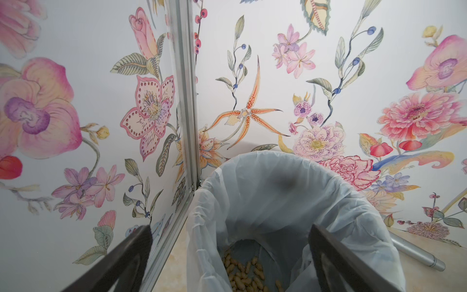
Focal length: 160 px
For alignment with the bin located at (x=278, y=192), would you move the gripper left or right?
right
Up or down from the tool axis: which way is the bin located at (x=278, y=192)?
down
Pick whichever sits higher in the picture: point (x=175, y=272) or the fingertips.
the fingertips
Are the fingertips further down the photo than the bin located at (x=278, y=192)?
yes
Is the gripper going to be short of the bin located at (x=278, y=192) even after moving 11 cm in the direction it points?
yes
